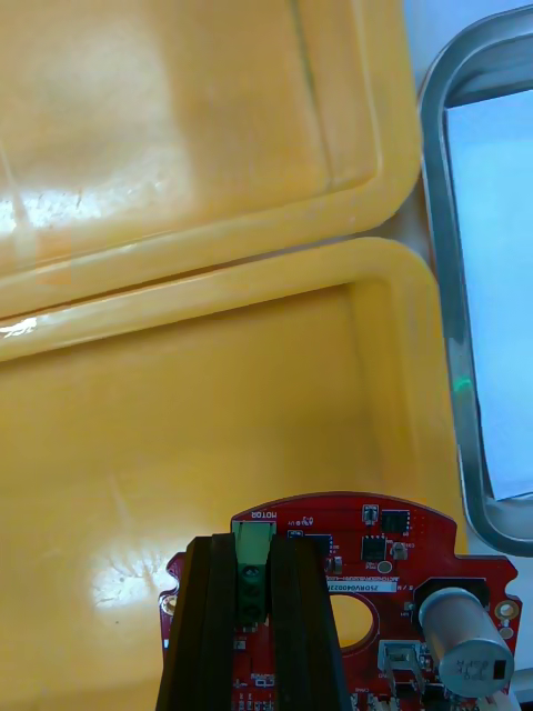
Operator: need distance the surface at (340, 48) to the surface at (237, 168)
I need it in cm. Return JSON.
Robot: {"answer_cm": 7.0}
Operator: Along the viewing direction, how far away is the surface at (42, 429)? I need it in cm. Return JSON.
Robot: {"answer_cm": 24.0}
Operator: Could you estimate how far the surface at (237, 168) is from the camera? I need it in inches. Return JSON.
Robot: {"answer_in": 8.4}
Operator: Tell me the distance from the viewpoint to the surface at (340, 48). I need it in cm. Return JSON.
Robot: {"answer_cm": 16.2}
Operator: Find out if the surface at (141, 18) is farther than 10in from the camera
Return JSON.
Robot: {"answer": false}
